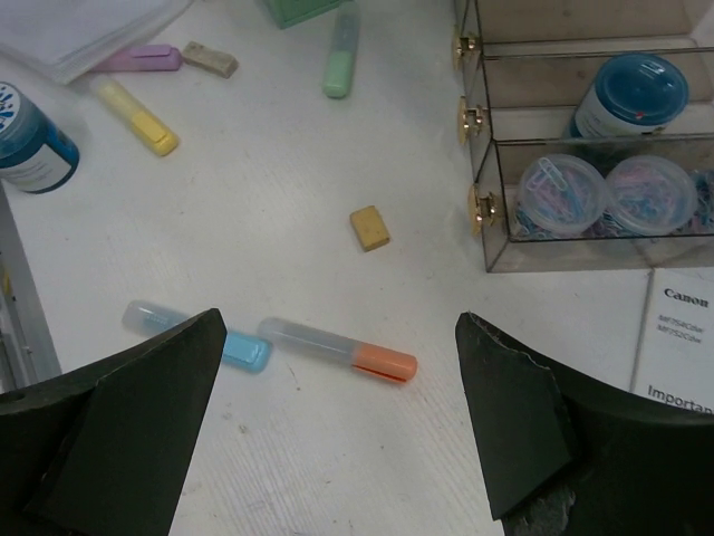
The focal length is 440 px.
the orange-capped marker at [393, 365] separation from fingertips (mm) = 164
axial distance tip to the yellow highlighter at [157, 136] (mm) = 260
left/right shift for the tan eraser at [368, 223] (mm; count right as positive) = 14
TCP lateral offset to the yellow highlighter at [157, 136] (mm; positive means right) = -175
remaining gripper advance to the tan eraser at [368, 223] (mm) = 172
